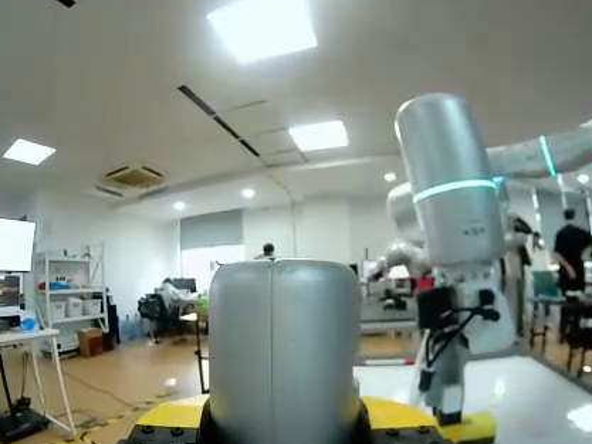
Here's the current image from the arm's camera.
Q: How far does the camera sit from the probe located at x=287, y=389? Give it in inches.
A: ~2.8 inches
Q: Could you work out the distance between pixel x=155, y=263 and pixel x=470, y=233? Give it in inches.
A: ~230.4 inches
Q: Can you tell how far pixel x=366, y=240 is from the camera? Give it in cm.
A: ~478.1 centimeters
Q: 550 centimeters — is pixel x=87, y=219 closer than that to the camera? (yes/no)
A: yes
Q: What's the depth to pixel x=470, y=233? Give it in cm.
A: ~25.7 centimeters
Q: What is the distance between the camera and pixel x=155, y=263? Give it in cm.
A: ~530.5 centimeters
